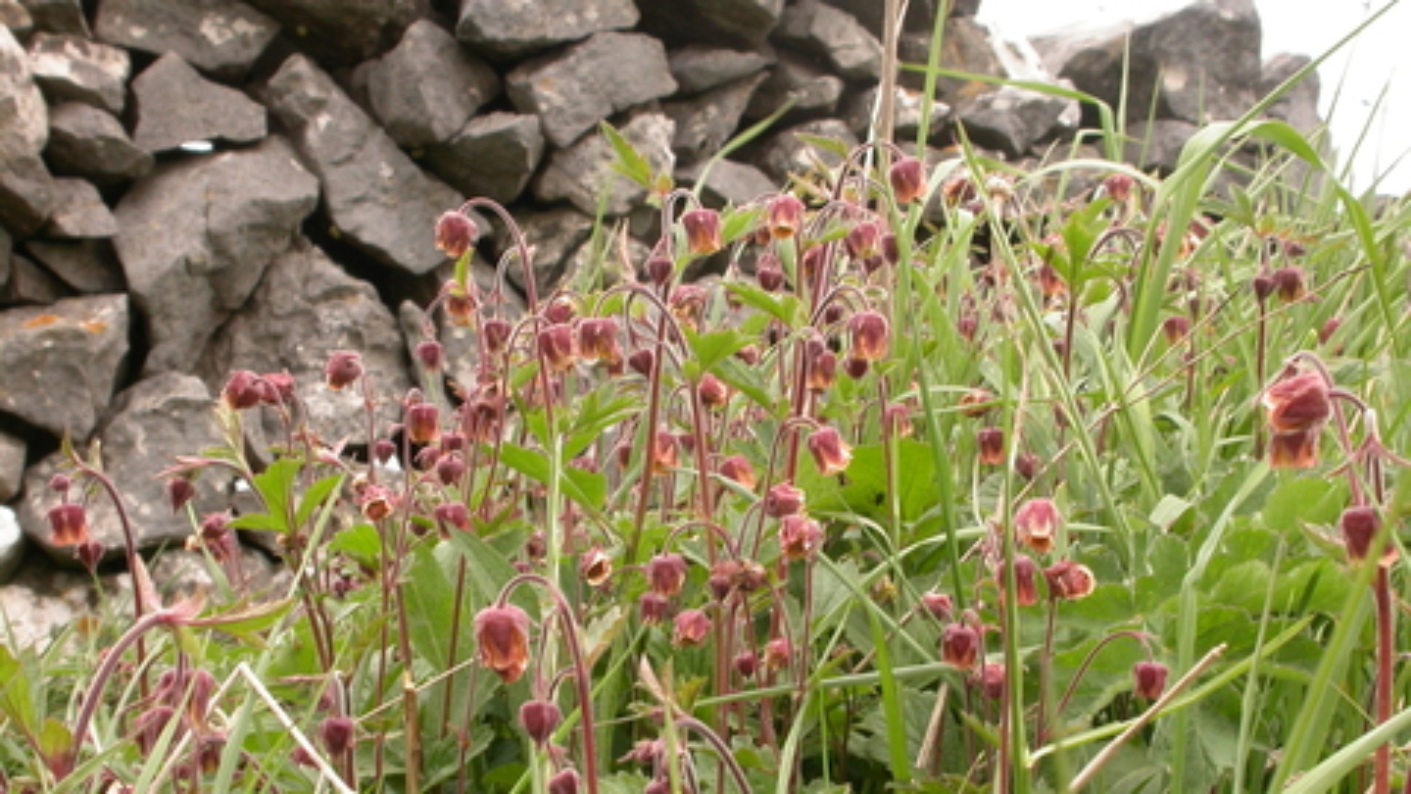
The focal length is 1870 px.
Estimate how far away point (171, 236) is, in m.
2.297
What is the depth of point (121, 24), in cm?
235.4
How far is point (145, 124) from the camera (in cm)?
234.2
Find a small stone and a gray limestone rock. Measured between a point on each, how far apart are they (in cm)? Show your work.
Small stone: at (589, 83), depth: about 256.9 cm
Gray limestone rock: at (207, 242), depth: about 230.1 cm
Gap in the image plane: about 51.3 cm
Depth gap = 256.9 - 230.1 = 26.8 cm
Straight-line distance = sqrt(gap in the image plane^2 + depth gap^2) = sqrt(51.3^2 + 26.8^2) = 57.9 cm
